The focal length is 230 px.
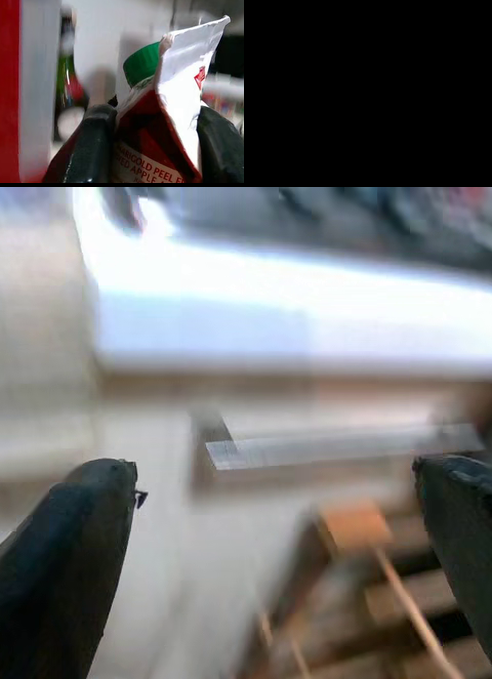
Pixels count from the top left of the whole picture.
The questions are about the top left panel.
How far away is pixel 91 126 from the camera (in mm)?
74

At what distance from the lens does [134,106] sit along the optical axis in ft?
0.235

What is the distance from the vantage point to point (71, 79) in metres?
0.412

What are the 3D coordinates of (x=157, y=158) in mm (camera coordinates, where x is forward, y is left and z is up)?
(73, -11, -21)

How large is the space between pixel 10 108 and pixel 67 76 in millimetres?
220

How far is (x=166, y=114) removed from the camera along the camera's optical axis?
62 millimetres

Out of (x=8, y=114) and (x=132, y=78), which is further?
(x=8, y=114)

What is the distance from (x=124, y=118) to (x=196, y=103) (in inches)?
0.91

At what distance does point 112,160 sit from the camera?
82mm

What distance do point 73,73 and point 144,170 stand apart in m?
0.357

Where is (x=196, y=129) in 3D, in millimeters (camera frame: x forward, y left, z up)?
(72, -23, -12)

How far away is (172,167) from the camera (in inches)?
2.77

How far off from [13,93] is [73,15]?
9.82 inches

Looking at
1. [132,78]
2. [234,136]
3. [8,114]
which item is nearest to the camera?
[234,136]

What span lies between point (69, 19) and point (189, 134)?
1.213ft

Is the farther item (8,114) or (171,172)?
(8,114)

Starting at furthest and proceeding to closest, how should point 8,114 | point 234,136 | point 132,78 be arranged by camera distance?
point 8,114, point 132,78, point 234,136

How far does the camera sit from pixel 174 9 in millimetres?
844

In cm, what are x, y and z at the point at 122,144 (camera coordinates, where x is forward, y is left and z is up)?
(7.9, 0.0, -1.8)

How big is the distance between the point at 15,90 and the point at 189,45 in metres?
0.167

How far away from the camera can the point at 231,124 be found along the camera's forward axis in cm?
7.2

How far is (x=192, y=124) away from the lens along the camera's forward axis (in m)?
0.069
